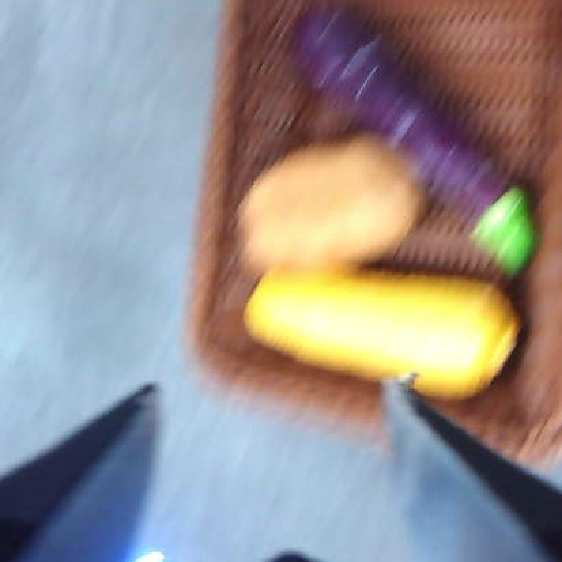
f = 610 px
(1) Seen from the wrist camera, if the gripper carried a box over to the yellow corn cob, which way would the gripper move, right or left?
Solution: right
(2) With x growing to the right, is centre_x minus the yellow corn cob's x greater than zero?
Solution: no
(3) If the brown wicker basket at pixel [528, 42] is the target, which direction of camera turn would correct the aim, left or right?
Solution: right
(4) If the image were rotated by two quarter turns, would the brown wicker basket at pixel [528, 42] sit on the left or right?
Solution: left
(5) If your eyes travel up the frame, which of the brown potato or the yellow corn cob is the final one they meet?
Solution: the brown potato
